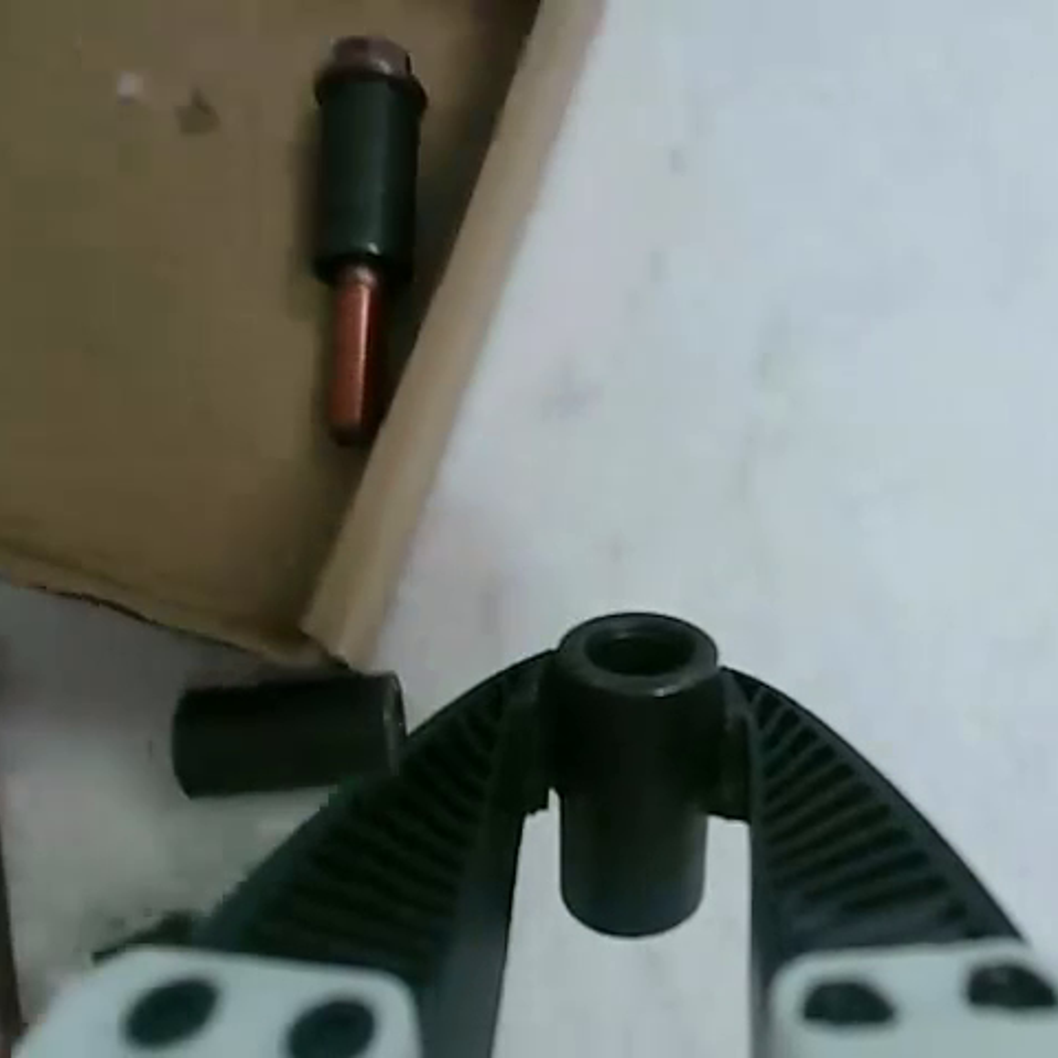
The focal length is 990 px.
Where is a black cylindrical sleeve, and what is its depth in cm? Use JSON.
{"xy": [635, 772], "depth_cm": 11.6}
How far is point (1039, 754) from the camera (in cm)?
18.7
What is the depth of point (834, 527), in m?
0.192
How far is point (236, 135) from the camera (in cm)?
18.9
